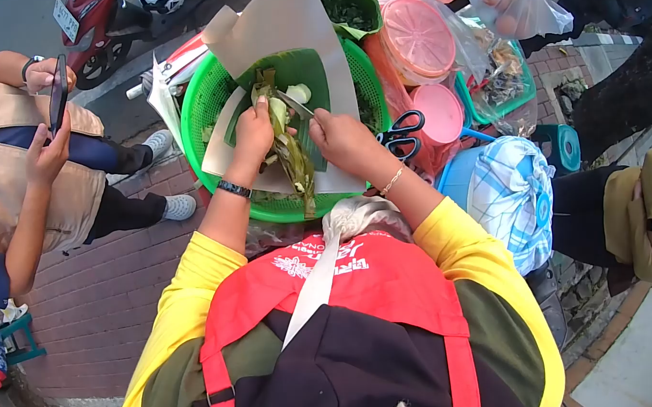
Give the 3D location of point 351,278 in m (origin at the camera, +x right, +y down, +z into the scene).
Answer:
(0.024, 0.070, 0.270)

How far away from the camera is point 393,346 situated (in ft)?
0.587

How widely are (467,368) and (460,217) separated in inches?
9.94

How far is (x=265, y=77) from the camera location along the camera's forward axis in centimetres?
46.2

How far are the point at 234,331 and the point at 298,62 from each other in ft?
1.367

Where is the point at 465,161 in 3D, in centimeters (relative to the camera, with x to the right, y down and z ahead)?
(27.5, -8.1, 52.5)

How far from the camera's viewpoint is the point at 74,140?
1.588 ft

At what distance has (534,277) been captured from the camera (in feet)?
2.086

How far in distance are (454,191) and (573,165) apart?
119.9 cm

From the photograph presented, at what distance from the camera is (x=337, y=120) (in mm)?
410

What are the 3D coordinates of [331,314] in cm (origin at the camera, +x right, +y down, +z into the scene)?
(0.5, 7.9, 19.8)

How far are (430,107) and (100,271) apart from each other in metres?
1.759

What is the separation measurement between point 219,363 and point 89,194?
582 millimetres

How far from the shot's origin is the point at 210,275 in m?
0.363

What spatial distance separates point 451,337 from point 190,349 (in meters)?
0.214

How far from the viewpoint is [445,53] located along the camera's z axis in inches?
19.58

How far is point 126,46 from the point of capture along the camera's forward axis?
4.246ft

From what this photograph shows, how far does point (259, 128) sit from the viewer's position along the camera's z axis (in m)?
0.405
